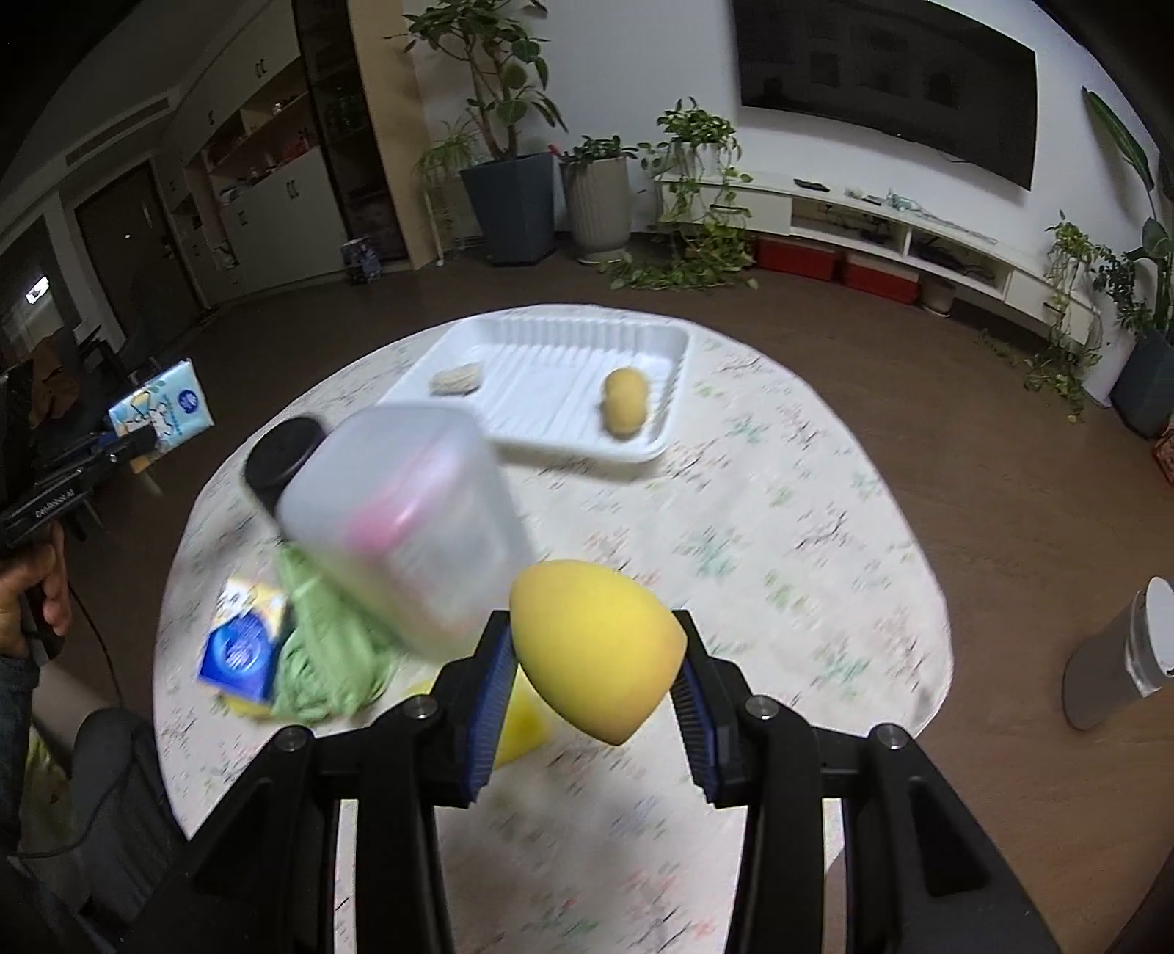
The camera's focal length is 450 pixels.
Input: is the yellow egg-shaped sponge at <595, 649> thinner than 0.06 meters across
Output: yes
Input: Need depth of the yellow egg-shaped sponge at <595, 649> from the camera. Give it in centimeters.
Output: about 9.3 centimeters
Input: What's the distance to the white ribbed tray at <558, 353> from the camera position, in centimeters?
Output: about 47.3 centimeters
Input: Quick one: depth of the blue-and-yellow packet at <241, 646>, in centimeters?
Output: about 20.7 centimeters
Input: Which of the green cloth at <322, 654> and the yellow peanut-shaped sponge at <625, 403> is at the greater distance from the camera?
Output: the yellow peanut-shaped sponge
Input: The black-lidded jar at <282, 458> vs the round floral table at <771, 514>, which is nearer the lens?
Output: the black-lidded jar
